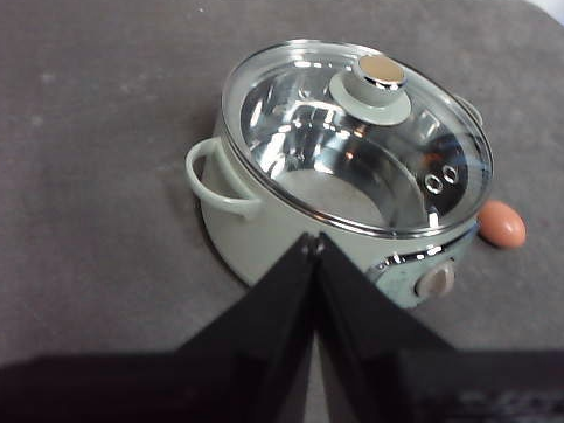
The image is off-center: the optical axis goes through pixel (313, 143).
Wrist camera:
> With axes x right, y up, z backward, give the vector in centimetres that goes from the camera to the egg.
(20.0, -8.8, -55.9)
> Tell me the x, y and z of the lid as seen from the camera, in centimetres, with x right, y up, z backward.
(3.3, 0.6, -55.0)
